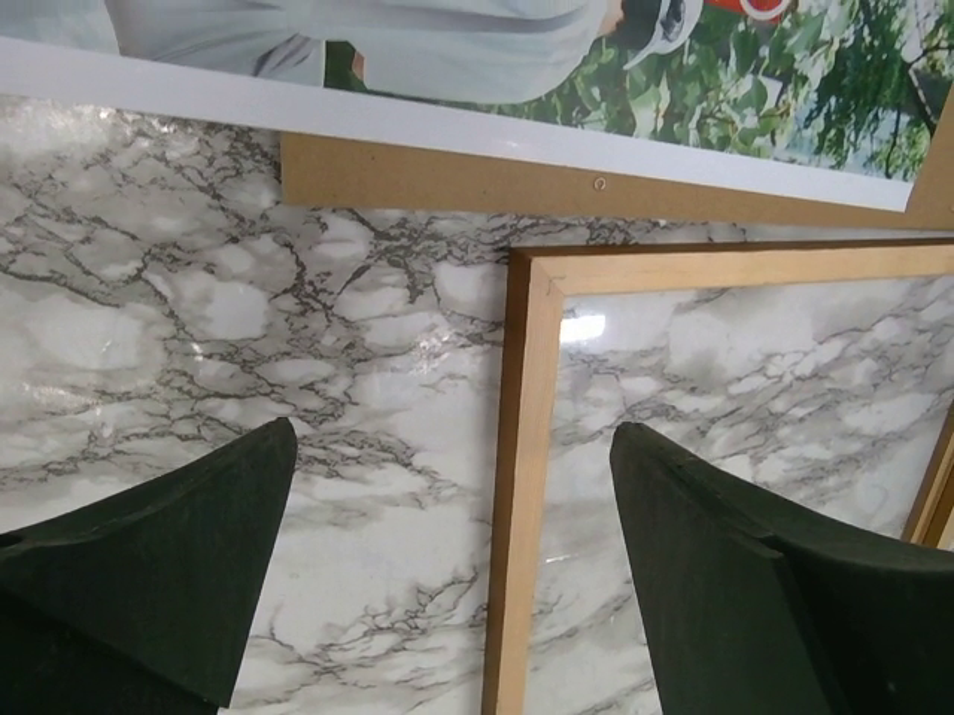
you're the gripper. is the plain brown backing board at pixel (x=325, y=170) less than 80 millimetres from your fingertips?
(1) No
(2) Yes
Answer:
1
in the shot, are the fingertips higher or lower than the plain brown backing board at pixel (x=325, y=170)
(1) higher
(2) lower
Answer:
2
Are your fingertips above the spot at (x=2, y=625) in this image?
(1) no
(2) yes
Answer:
2
